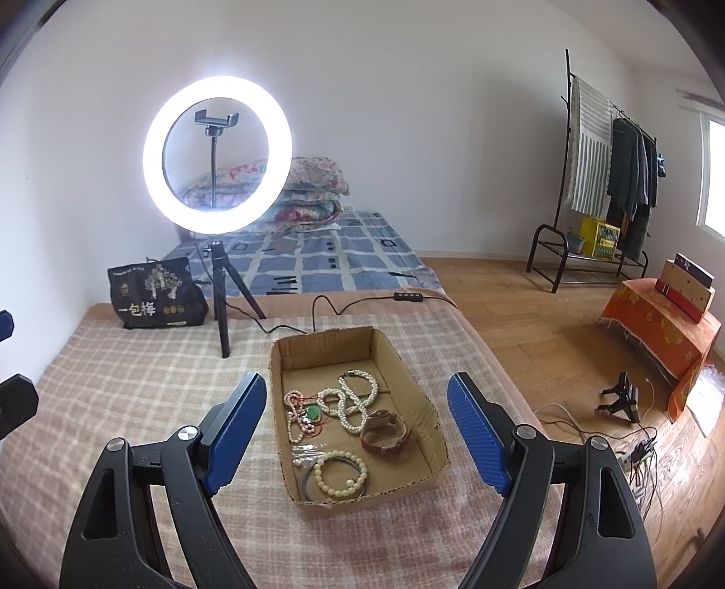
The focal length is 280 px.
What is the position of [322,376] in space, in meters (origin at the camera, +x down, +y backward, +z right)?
(0.117, -0.419, -0.053)

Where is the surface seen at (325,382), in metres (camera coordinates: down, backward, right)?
(0.123, -0.409, -0.048)

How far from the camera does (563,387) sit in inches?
31.13

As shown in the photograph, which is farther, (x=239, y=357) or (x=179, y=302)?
(x=179, y=302)

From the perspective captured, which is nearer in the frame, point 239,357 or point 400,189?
point 239,357

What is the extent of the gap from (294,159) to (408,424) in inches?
44.21

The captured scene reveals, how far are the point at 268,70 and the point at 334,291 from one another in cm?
141.2

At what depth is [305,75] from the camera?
3.822 ft

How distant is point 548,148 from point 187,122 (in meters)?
2.194

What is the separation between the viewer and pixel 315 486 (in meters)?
0.260

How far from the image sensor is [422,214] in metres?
1.684

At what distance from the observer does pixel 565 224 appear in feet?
5.075

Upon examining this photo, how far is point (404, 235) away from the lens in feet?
5.732

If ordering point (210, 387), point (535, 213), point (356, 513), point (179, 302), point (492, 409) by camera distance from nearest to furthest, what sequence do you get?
1. point (492, 409)
2. point (356, 513)
3. point (210, 387)
4. point (179, 302)
5. point (535, 213)

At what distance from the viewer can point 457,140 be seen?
1.437 meters

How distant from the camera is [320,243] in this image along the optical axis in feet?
3.426

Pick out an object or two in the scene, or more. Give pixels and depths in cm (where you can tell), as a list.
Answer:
- cream bead bracelet (341, 469)
- ring light (218, 154)
- black snack bag (154, 295): 48.1 cm
- cardboard box (404, 396): 35.6 cm
- brown leather watch (385, 433): 33.1 cm

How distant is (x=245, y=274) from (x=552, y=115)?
2.239 meters
